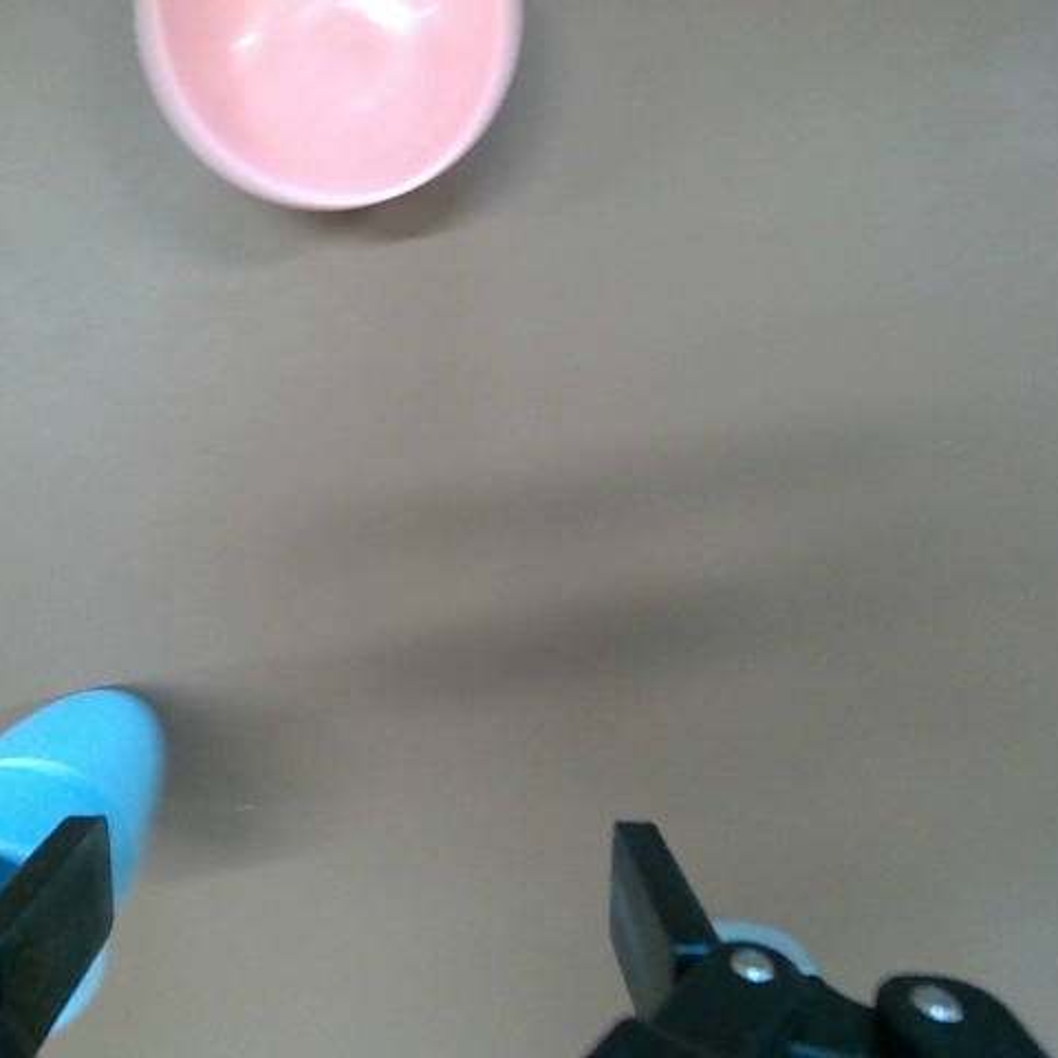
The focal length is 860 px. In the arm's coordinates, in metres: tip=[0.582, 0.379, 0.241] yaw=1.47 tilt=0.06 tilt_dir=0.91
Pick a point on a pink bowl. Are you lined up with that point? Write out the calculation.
Pink bowl: pixel (325, 104)
Going straight down, the gripper lands at: (373, 583)
Offset right in the picture ≈ -0.017 m
Offset up in the picture ≈ 0.207 m
Picture right, in the arm's axes = (cos(yaw), sin(yaw)) = (cos(1.47), sin(1.47)) = (0.101, 0.995)
Picture up, in the arm's axes = (-sin(yaw), cos(yaw)) = (-0.995, 0.101)
Move = offset right × picture right + offset up × picture up = -0.017 × (0.101, 0.995) + 0.207 × (-0.995, 0.101) = (-0.208, 0.004) m
Goal = tip + move = (0.582, 0.379) + (-0.208, 0.004) = (0.374, 0.383) m
Distance to move = √((-0.208)² + 0.004²) = 0.208 m
Lined up (within 0.02 m)? 0.208 ≥ 0.02, so no
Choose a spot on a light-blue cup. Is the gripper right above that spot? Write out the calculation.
Light-blue cup: pixel (84, 754)
Going straight down, the gripper lands at: (373, 583)
Offset right in the picture ≈ -0.112 m
Offset up in the picture ≈ -0.047 m
Picture right, in the arm's axes = (cos(yaw), sin(yaw)) = (cos(1.47), sin(1.47)) = (0.101, 0.995)
Picture up, in the arm's axes = (-sin(yaw), cos(yaw)) = (-0.995, 0.101)
Move = offset right × picture right + offset up × picture up = -0.112 × (0.101, 0.995) + (-0.047) × (-0.995, 0.101) = (0.035, -0.116) m
Goal = tip + move = (0.582, 0.379) + (0.035, -0.116) = (0.617, 0.263) m
Distance to move = √(0.035² + (-0.116)²) = 0.121 m
Lined up (within 0.02 m)? 0.121 ≥ 0.02, so no
